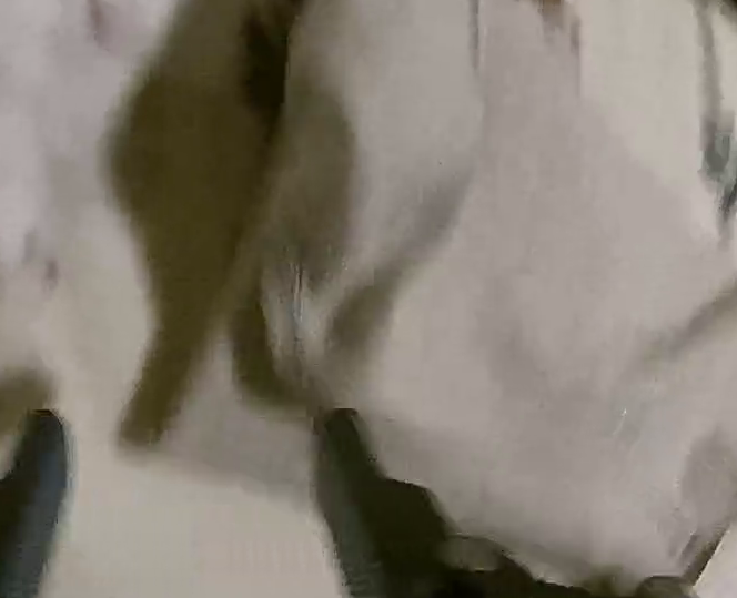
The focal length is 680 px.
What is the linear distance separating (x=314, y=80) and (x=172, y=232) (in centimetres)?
5.7

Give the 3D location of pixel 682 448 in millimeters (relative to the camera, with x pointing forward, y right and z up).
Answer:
(329, 170, -79)

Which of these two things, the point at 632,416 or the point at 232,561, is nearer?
the point at 232,561

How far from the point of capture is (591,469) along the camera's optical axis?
0.281 meters

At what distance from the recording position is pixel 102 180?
0.540ft

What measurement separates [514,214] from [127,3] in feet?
0.505

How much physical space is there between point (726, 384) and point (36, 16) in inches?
14.73

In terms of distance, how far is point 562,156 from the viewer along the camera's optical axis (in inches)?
10.69

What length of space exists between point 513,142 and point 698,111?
0.618ft

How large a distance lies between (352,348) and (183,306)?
51 mm

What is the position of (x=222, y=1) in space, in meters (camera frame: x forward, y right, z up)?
(0.184, -0.040, 0.088)

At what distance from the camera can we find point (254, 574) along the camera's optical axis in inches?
7.81

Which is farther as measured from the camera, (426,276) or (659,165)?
(659,165)

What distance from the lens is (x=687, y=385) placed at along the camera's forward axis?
0.327 metres

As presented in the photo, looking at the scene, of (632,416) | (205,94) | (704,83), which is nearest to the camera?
(205,94)

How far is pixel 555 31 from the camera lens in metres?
0.278

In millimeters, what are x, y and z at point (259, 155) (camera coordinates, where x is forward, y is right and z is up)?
(192, -31, 41)

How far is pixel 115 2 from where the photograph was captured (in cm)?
16.4

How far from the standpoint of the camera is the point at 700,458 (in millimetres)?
341

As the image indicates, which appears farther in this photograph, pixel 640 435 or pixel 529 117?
pixel 640 435

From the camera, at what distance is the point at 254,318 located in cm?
18.7

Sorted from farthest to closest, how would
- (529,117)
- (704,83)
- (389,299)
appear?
(704,83) > (529,117) > (389,299)

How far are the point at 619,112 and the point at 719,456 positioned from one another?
0.199 meters
